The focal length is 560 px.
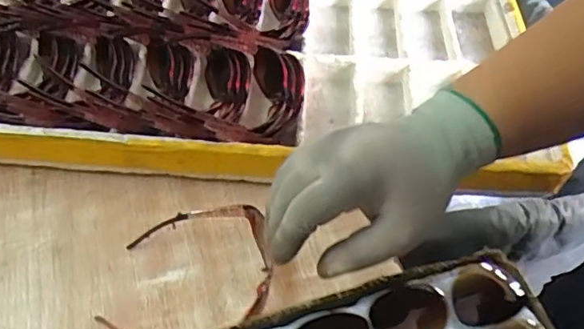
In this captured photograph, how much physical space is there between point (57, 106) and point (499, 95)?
0.433 m

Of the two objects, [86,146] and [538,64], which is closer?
[538,64]

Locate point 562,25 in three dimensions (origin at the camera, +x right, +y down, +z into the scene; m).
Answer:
(0.200, -0.103, 0.406)

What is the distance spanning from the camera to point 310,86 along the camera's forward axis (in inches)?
28.85

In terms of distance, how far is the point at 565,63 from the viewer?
0.404 meters

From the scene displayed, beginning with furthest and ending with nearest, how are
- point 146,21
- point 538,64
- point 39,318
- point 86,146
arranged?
point 146,21 > point 86,146 > point 39,318 > point 538,64

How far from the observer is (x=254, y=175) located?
60.6cm

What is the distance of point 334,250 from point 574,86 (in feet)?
0.707

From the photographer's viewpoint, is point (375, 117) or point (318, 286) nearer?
point (318, 286)

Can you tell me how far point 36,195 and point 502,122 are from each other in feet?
1.559

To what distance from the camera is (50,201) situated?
1.986 ft

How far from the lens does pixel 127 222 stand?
0.591m

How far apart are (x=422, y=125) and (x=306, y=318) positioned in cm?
16.1

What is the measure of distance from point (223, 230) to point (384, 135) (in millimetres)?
275

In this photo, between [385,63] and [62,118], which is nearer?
[62,118]

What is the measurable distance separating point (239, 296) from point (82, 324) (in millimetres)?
143

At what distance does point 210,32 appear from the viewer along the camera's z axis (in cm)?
67.9

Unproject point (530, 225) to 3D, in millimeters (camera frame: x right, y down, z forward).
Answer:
(285, 72, 676)

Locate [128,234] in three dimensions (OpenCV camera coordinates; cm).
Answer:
(-16.6, 7.0, 58.4)

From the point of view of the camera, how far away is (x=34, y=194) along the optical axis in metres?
0.611

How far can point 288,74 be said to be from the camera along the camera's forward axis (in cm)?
68.0

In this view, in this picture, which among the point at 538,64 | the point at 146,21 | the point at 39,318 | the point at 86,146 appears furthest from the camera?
the point at 146,21

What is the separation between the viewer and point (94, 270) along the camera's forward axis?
1.816 ft
